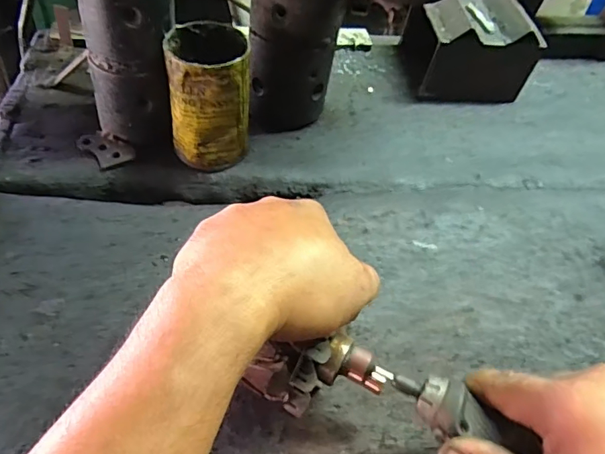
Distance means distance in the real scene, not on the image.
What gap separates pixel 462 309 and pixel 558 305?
0.080m

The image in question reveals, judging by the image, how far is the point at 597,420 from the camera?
23.4 cm

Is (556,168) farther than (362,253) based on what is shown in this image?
Yes

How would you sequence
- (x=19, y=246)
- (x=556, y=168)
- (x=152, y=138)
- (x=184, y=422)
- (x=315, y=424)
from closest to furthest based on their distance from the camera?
1. (x=184, y=422)
2. (x=315, y=424)
3. (x=19, y=246)
4. (x=152, y=138)
5. (x=556, y=168)

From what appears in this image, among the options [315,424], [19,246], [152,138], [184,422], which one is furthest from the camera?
[152,138]

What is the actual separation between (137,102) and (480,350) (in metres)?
0.371

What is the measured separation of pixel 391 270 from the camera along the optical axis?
1.467 feet

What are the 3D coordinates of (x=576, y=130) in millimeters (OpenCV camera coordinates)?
(311, -109, 614)

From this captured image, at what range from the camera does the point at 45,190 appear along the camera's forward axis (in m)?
0.451

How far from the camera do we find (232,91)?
17.04 inches

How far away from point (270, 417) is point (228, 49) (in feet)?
1.018

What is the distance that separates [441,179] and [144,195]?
0.301 metres

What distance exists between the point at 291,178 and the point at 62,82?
11.24 inches

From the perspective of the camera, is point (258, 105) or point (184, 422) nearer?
point (184, 422)

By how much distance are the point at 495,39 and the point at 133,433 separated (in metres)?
0.554

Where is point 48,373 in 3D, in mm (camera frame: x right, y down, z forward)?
(-185, 107, 342)

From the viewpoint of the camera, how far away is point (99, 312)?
14.96 inches

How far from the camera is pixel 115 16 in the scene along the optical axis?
0.398m

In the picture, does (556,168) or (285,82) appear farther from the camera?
(556,168)

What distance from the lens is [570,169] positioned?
1.848 feet

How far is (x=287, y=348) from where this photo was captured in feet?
0.982

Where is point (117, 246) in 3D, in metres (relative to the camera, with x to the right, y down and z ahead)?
(-0.162, 0.017, 0.422)

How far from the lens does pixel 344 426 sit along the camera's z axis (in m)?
0.346
